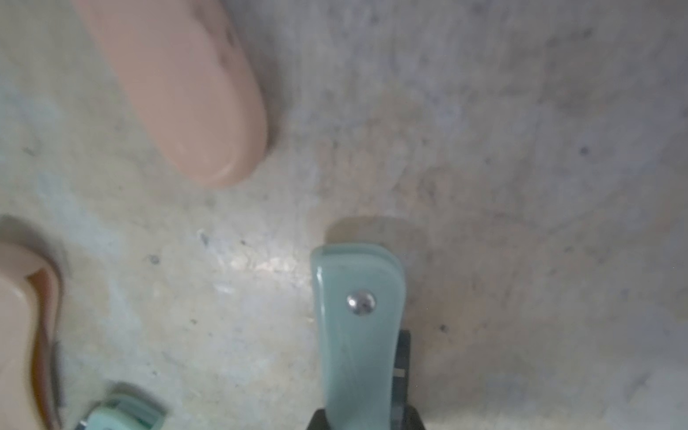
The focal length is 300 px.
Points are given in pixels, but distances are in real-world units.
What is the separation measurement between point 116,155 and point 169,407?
8.8cm

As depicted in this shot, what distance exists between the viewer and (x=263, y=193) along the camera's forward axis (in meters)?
0.07

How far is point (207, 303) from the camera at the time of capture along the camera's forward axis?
87 mm

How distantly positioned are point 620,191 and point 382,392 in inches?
2.70

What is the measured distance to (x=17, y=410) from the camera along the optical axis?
0.11m

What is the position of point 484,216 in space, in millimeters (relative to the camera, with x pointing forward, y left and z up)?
(63, -31, -1)

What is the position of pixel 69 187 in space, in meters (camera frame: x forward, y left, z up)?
(0.081, 0.068, 0.006)

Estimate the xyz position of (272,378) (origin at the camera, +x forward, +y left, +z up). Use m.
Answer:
(0.094, 0.023, -0.050)

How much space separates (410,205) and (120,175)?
0.07 m

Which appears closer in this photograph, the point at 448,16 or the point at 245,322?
the point at 448,16

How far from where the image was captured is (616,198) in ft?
0.19

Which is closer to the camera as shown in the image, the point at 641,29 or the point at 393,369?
the point at 641,29

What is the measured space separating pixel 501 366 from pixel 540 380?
0.01 metres

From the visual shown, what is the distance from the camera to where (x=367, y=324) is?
0.07m

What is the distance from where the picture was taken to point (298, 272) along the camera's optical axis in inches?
3.05

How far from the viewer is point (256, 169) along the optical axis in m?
0.07

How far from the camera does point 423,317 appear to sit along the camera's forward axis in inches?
2.95

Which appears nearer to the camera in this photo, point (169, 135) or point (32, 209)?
point (169, 135)

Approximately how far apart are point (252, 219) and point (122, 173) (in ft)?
0.11

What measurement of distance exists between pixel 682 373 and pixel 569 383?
0.088ft

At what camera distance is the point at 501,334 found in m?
0.07
